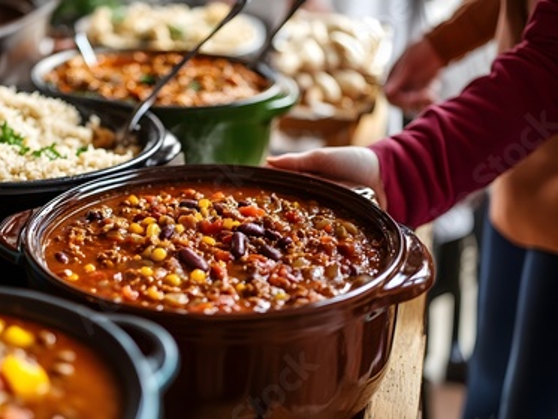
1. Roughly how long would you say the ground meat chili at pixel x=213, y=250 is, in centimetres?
26.9 cm.
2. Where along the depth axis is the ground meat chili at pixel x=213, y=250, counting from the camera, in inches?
44.4 in.
